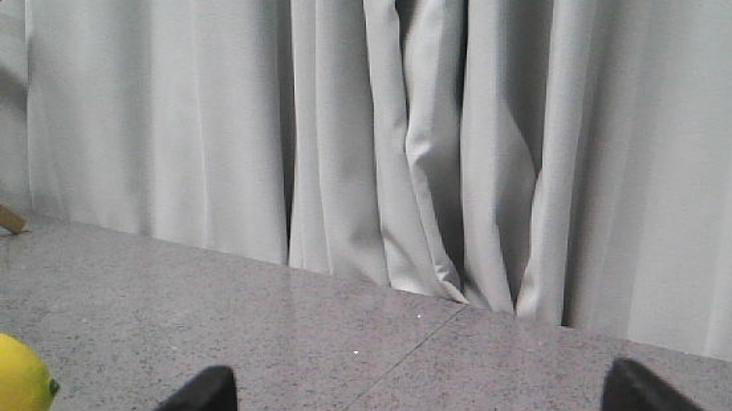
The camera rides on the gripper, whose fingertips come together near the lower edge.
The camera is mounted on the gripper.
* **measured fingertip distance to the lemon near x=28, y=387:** 25.7 cm.
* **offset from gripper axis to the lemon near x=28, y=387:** Left by 17.9 cm, then down by 9.9 cm.
